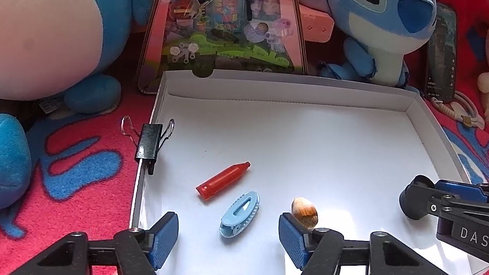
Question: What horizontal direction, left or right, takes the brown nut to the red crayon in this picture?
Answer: left

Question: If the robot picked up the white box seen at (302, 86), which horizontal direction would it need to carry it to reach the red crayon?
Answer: left

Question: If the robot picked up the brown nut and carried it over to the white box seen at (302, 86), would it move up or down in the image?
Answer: up

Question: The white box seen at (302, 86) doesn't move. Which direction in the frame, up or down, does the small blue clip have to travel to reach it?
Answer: up

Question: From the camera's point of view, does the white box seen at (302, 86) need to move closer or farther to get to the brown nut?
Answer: closer

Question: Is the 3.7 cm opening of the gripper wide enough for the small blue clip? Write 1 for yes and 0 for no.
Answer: 1

